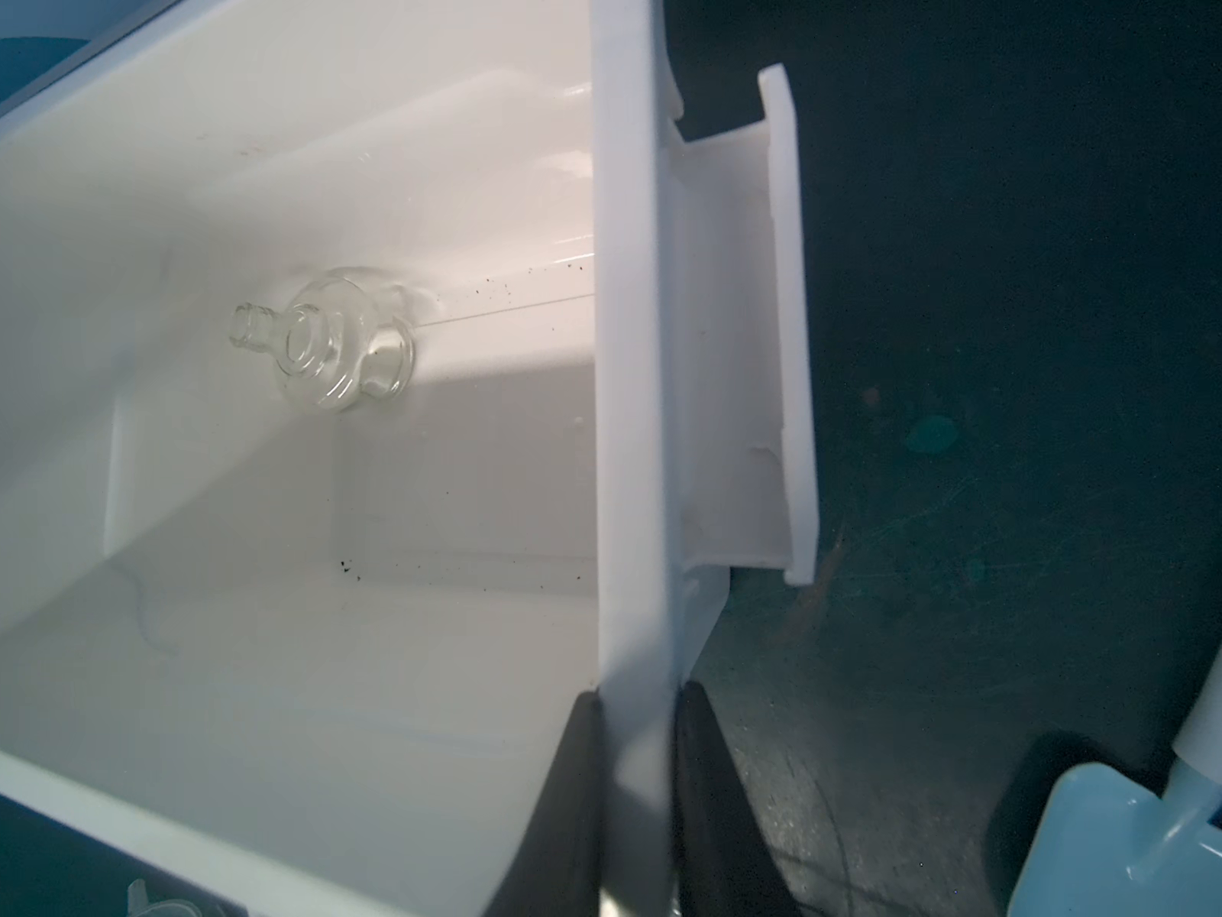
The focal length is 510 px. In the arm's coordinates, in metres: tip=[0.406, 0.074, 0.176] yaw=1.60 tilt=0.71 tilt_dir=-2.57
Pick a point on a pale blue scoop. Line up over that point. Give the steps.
Pale blue scoop: pixel (1161, 834)
Where the gripper would land: (623, 713)
Error right in the picture ≈ 0.134 m
Error up in the picture ≈ -0.075 m
Picture right, in the arm's axes = (cos(yaw), sin(yaw)) = (cos(1.60), sin(1.60)) = (-0.029, 1.000)
Picture up, in the arm's axes = (-sin(yaw), cos(yaw)) = (-1.000, -0.029)
Move = error right · picture right + error up · picture up = 0.134 · (-0.029, 1.000) + (-0.075) · (-1.000, -0.029) = (0.071, 0.136) m
New position = tip + move = (0.406, 0.074) + (0.071, 0.136) = (0.477, 0.210) m
Length of the move = √(0.071² + 0.136²) = 0.153 m
Already lined up (within 0.02 m)? 0.153 ≥ 0.02, so no
